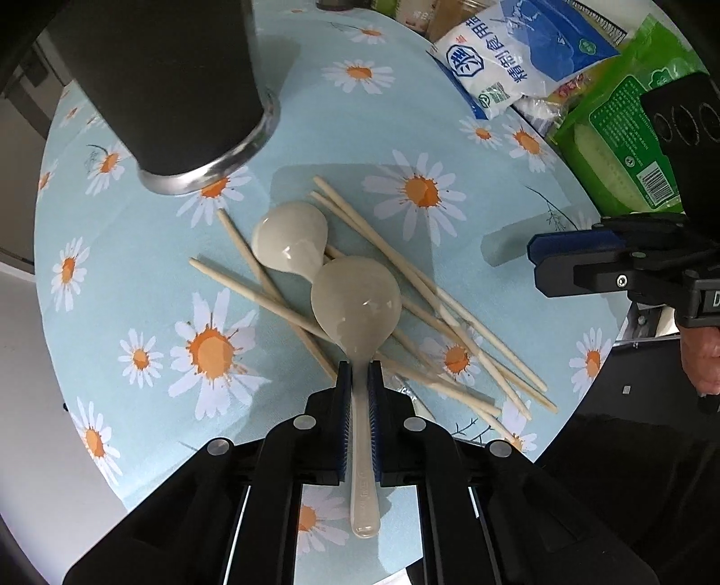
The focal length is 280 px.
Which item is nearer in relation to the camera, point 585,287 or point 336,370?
point 585,287

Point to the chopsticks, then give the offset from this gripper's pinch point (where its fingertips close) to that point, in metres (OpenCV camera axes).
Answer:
(441, 309), offset (0.044, -0.030, 0.020)

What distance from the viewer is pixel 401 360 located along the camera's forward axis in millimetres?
144

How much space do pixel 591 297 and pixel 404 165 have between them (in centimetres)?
17.9

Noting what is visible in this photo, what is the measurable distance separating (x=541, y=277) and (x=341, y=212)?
0.362 ft

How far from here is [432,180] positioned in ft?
0.543

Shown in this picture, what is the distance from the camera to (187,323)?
13.4 cm

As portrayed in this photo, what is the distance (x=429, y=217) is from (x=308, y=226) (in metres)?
0.073

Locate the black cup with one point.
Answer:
(180, 90)

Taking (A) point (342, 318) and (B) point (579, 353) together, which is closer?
(A) point (342, 318)

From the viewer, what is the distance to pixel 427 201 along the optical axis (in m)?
0.162

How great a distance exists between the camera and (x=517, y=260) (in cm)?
16.3

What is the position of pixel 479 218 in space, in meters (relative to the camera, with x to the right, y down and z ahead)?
(0.077, -0.054, 0.165)

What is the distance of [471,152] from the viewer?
17.5 centimetres

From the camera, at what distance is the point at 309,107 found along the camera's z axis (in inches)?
6.56

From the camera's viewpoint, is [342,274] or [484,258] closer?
[342,274]

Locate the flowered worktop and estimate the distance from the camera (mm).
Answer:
(149, 252), 137 mm

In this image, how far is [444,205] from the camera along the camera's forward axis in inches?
6.42

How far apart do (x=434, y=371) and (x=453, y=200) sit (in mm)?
106

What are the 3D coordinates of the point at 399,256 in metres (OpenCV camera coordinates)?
(0.021, -0.025, 0.153)
